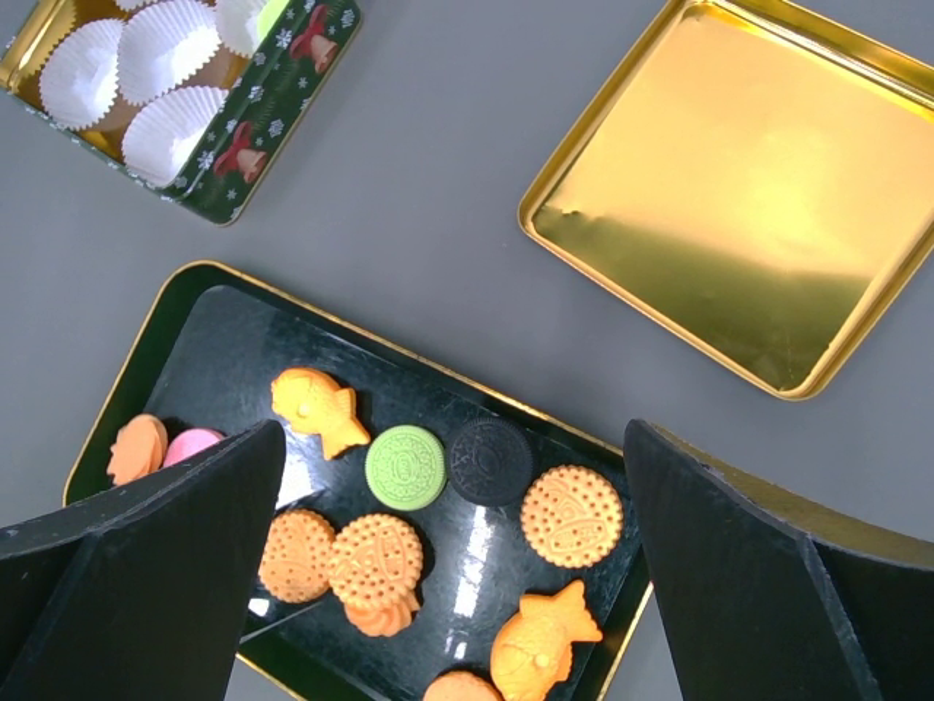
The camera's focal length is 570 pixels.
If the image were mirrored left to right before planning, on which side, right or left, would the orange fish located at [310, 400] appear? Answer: Right
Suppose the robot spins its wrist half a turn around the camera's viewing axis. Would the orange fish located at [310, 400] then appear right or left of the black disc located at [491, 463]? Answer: Right
